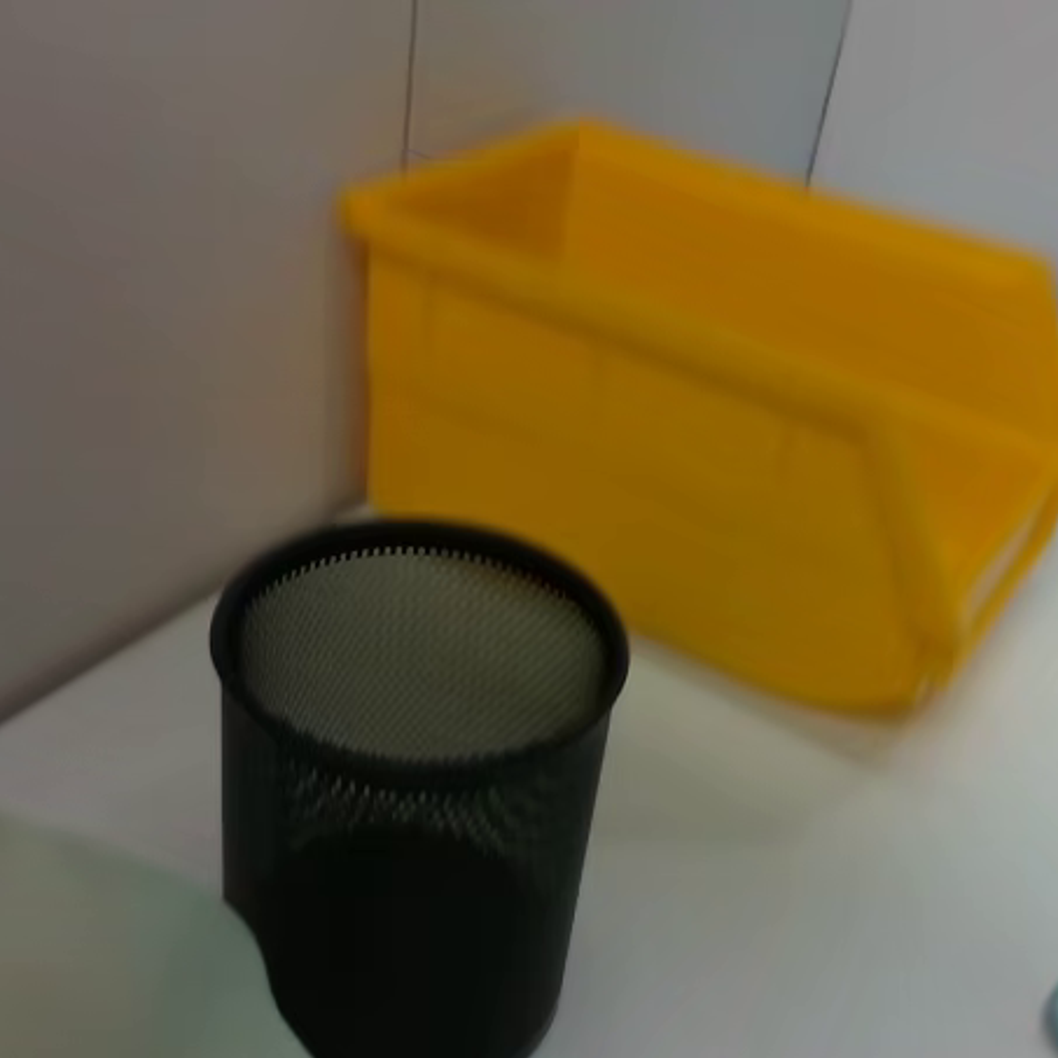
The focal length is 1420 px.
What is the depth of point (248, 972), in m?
0.266
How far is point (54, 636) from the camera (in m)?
0.402
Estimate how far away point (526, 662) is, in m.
0.321
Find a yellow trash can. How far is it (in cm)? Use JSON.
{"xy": [774, 402], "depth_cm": 38.6}
